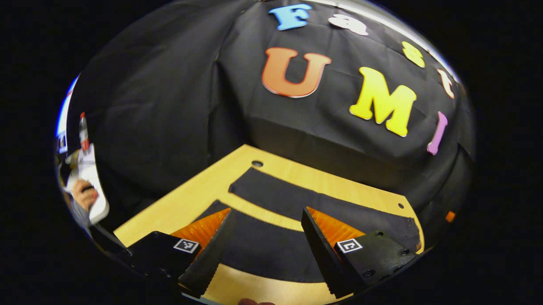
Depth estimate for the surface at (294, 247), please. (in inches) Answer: 9.7
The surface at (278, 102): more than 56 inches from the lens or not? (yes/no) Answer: No.
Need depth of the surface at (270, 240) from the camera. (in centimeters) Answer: 25.6
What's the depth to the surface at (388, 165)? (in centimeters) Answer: 53.1
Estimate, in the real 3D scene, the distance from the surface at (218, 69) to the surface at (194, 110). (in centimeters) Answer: 27.7
